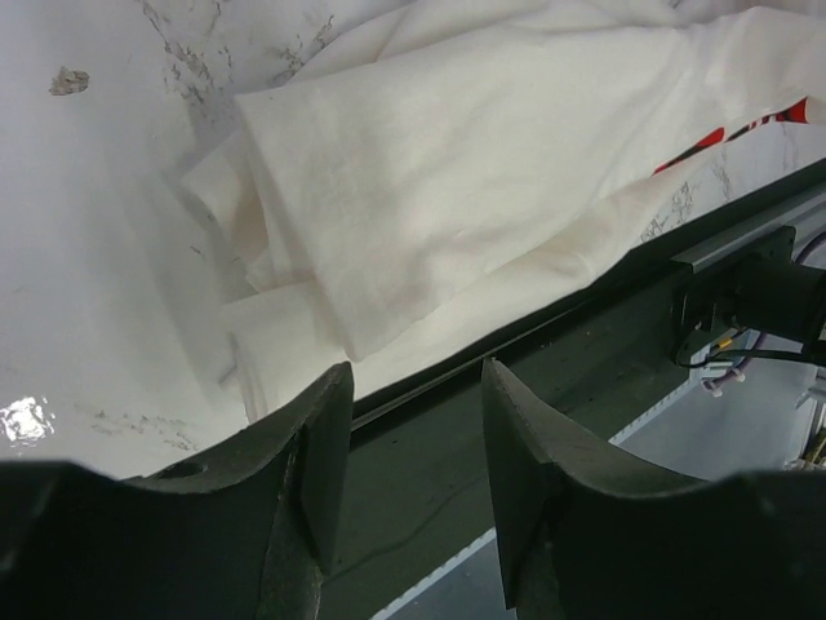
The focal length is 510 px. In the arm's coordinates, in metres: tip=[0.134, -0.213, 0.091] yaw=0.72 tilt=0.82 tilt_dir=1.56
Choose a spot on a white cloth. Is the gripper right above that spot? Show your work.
White cloth: at (452, 181)
Going straight down, the gripper lands at: (361, 344)
Error right in the image ≈ 0.039 m
Error up in the image ≈ 0.052 m
Image right, in the arm's axes = (cos(yaw), sin(yaw)) = (cos(0.72), sin(0.72)) = (0.752, 0.659)
Image up, in the arm's axes = (-sin(yaw), cos(yaw)) = (-0.659, 0.752)
Move = error right × image right + error up × image up = 0.039 × (0.752, 0.659) + 0.052 × (-0.659, 0.752) = (-0.005, 0.065) m
New position = tip + move = (0.134, -0.213) + (-0.005, 0.065) = (0.129, -0.148) m
Length of the move = √((-0.005)² + 0.065²) = 0.065 m
Lined up (within 0.02 m)? 0.065 ≥ 0.02, so no
